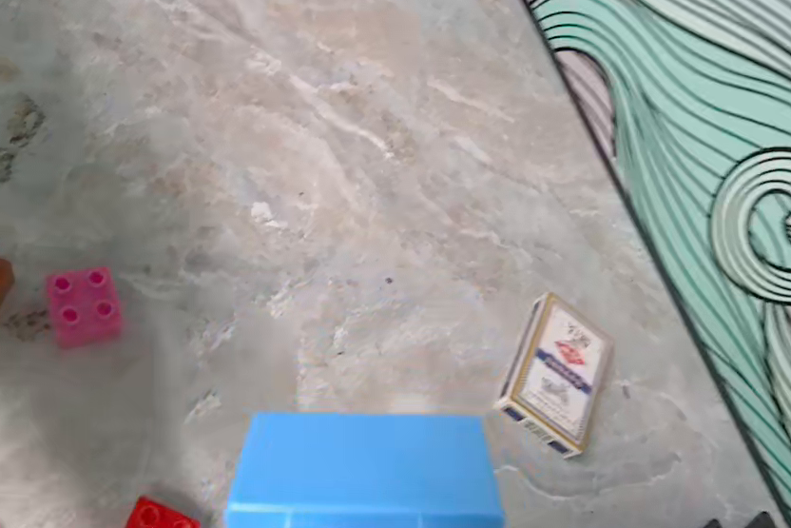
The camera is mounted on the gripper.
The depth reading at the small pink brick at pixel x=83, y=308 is 13 in.
